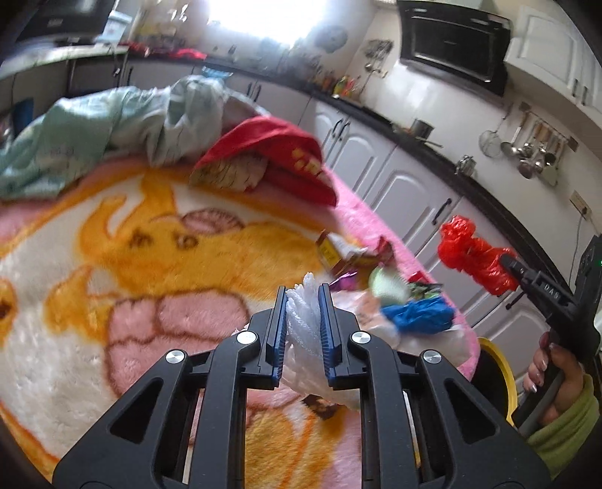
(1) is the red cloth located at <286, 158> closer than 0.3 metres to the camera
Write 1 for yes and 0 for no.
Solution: 0
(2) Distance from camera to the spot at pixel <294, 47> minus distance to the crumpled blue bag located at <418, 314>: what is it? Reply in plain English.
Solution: Relative to the camera, the spot at pixel <294, 47> is deeper than the crumpled blue bag located at <418, 314> by 1.301 metres.
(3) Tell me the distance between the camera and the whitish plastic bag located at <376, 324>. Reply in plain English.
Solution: The distance between the lens and the whitish plastic bag located at <376, 324> is 0.198 metres.
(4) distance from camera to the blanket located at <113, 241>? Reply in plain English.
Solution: The blanket located at <113, 241> is at a depth of 0.192 metres.
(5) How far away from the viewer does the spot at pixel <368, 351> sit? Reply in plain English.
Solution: The image puts the spot at pixel <368, 351> at a depth of 0.066 metres.
